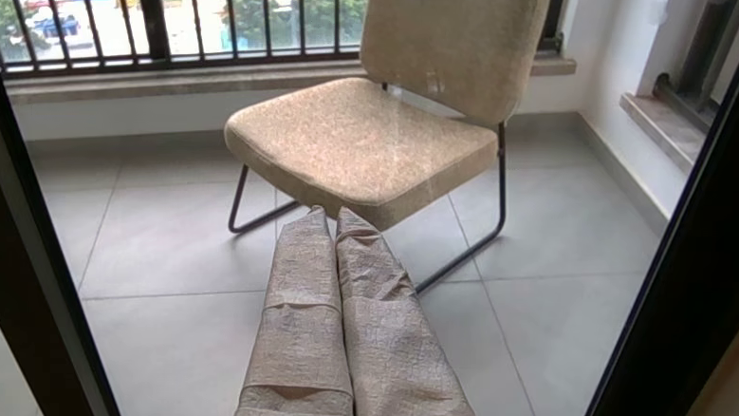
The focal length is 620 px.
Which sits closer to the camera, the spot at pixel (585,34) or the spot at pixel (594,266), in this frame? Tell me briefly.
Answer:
The spot at pixel (594,266), by the look of it.
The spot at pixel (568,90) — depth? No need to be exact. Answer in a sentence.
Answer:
That's 2.3 m.
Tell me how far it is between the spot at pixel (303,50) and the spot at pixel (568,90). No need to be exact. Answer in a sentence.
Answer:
It's about 0.9 m.
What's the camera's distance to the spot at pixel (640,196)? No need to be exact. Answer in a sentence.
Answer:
I'd estimate 1.9 m.
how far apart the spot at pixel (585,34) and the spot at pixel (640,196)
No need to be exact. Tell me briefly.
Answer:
Roughly 0.6 m in a straight line.
